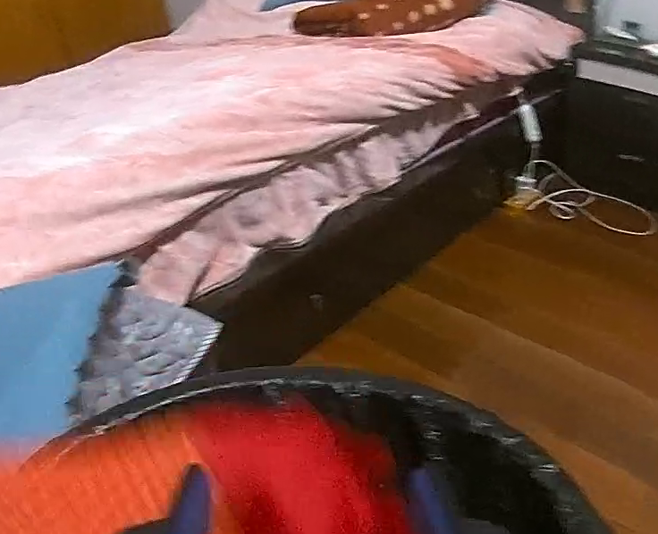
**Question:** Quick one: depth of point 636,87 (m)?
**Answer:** 1.332

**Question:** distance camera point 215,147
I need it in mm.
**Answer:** 875

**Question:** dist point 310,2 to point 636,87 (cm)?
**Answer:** 122.4

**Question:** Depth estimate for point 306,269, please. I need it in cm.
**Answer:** 101.9

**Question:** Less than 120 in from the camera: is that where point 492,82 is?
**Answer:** Yep.

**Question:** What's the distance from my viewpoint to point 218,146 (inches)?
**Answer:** 34.6

